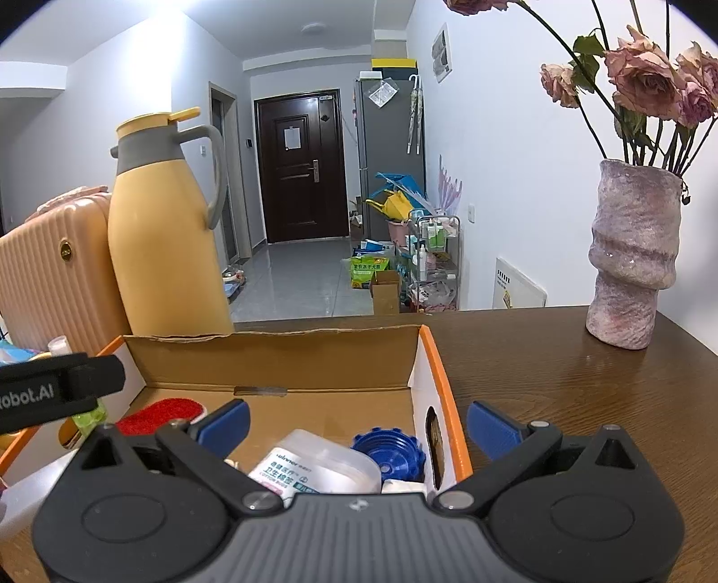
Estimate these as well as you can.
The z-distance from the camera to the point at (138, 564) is 3.5 cm.
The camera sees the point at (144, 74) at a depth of 169.6 cm.
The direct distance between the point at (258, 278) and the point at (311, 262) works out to 61.0 cm.
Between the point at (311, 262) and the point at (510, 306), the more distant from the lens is the point at (311, 262).
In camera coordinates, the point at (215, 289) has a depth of 38.4 cm.
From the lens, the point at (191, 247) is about 33.8 cm away.
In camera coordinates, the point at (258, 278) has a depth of 322.1 cm.
